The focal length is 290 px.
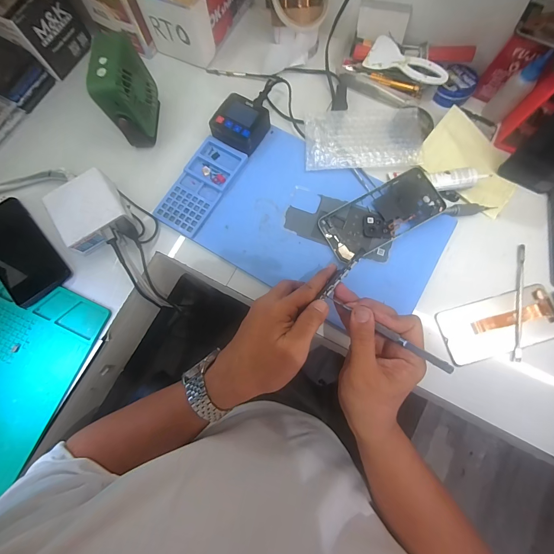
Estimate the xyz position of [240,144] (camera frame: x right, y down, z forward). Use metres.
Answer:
(-0.053, -0.191, 0.415)

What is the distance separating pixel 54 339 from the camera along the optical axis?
0.383m

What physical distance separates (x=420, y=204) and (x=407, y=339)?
0.209 metres

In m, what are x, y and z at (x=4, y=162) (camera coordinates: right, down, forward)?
(-0.427, -0.179, 0.454)

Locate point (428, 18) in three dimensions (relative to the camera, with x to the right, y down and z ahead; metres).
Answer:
(0.227, -0.386, 0.429)

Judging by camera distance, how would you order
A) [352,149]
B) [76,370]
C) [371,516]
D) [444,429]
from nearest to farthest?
[371,516] → [76,370] → [352,149] → [444,429]

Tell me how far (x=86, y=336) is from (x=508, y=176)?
2.117ft

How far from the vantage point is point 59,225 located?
0.374 m

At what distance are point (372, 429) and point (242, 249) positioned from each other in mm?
266

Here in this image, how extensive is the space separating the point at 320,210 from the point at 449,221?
0.183 metres

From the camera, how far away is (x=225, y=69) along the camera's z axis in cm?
48.5

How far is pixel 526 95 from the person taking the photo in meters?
0.411

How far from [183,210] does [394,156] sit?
1.032 feet

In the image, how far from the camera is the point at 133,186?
44.3 cm

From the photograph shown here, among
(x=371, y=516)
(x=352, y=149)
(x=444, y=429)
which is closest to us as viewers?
(x=371, y=516)

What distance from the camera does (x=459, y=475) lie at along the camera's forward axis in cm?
103.3

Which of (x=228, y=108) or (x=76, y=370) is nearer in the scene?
(x=76, y=370)

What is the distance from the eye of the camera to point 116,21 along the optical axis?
0.444 meters

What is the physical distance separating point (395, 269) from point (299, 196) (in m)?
0.171

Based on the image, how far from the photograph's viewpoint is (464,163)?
43.4 centimetres

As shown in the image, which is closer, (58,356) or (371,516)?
(371,516)

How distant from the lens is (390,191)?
0.408 meters
